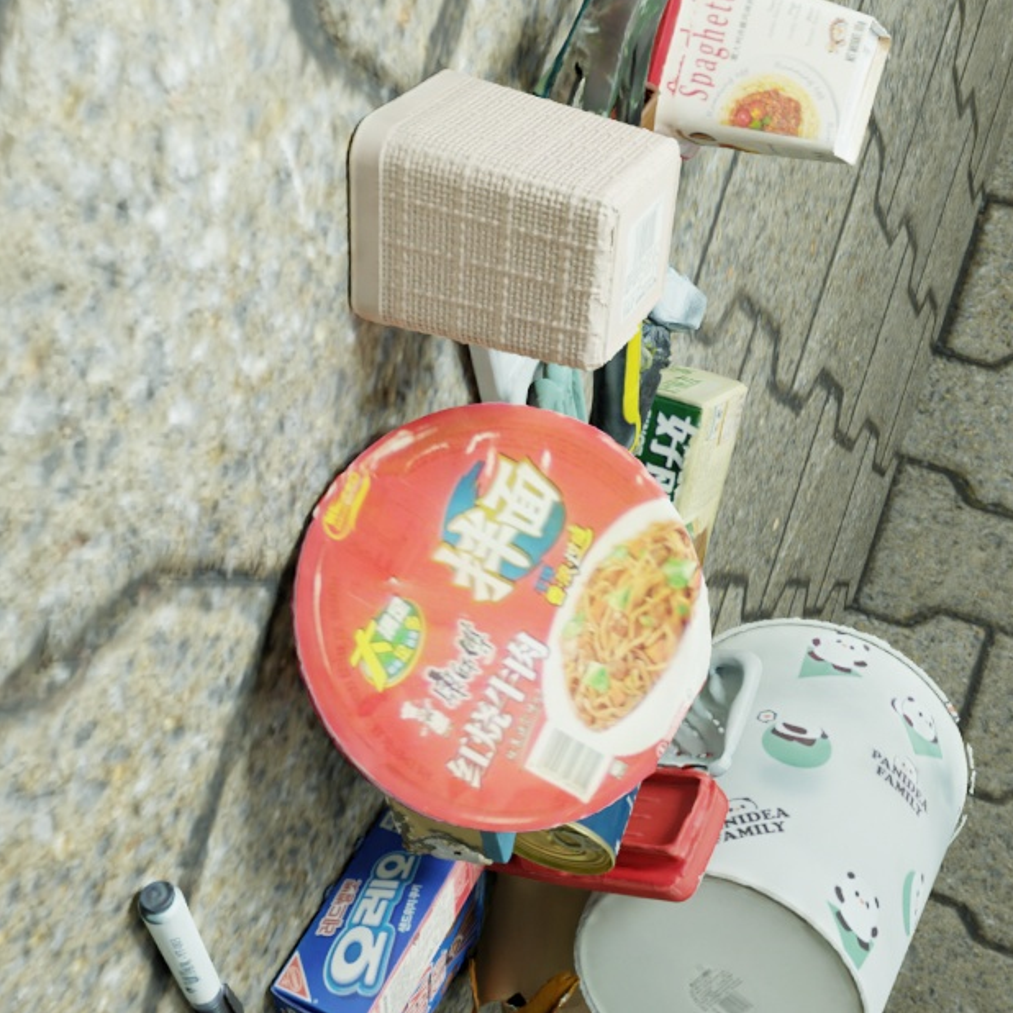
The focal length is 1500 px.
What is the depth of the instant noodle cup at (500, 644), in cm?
69.2
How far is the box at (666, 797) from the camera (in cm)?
91.6
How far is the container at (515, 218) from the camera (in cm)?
62.1
